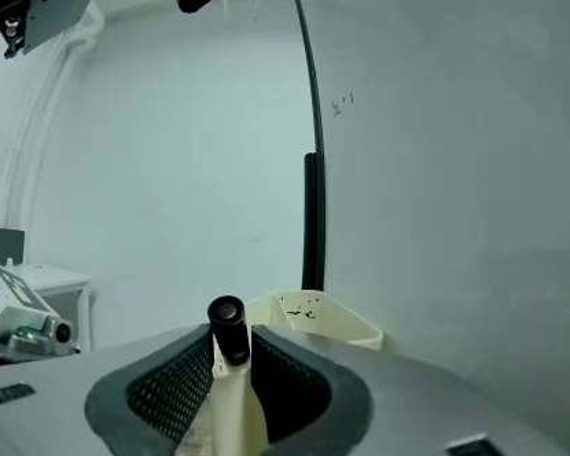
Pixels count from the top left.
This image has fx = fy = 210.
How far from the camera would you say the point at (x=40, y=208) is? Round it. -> I'd say 42 in.
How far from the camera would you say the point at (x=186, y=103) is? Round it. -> I'd say 55 in.
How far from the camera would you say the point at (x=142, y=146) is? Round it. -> I'd say 51 in.
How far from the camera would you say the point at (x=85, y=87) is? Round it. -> I'd say 48 in.
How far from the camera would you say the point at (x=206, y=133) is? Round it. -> I'd say 55 in.
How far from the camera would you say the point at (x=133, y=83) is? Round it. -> I'd say 52 in.
